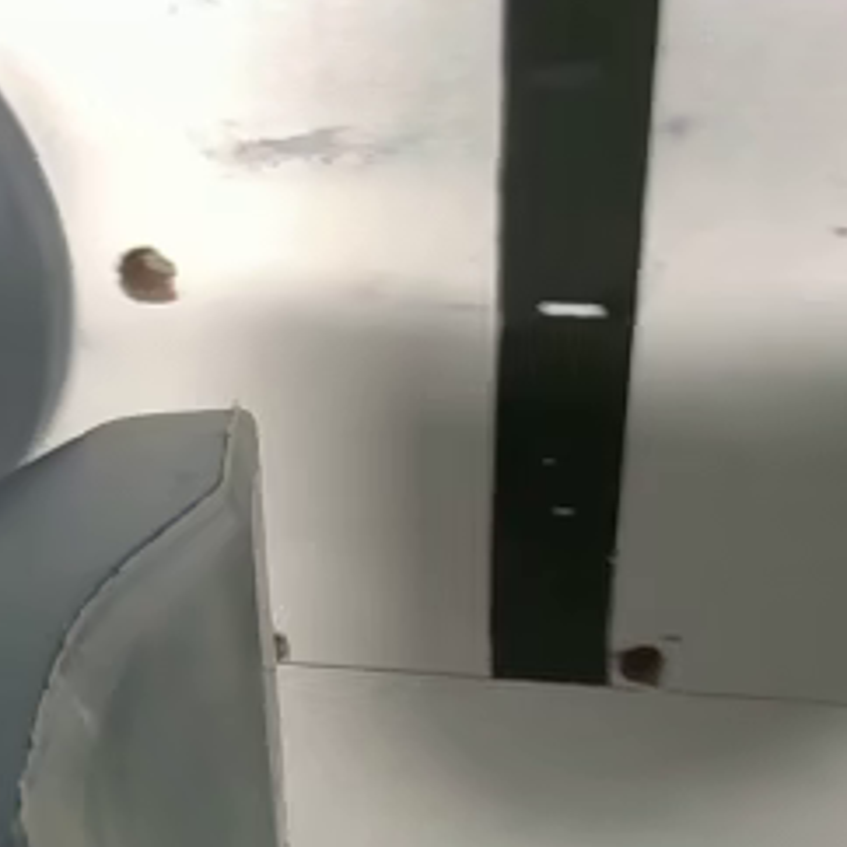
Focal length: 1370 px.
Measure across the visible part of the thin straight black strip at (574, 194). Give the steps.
Real size ≈ 1.9 cm
Edges: (502, 193), (642, 196)
Size in the image = √((642 − 502)² + (196 − 193)²) = 140 px
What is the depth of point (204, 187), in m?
0.197
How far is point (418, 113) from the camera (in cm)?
18.6
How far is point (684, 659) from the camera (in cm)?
22.7
